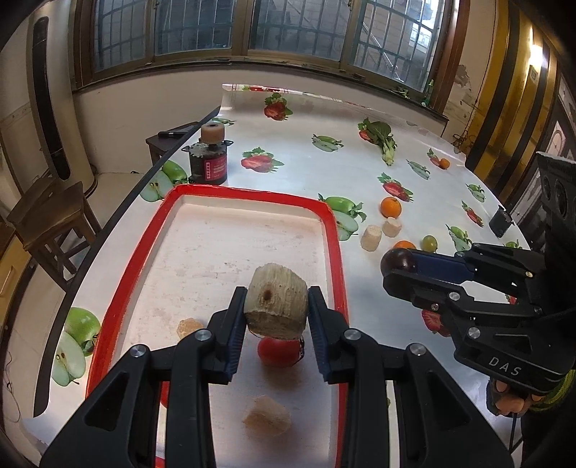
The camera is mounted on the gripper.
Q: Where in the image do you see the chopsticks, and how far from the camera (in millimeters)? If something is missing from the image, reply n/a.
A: n/a
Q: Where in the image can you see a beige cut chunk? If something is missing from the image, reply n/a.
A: [277, 301]
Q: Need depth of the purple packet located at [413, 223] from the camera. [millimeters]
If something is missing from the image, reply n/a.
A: n/a
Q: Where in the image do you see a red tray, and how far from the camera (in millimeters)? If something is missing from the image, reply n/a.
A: [252, 196], 279 mm
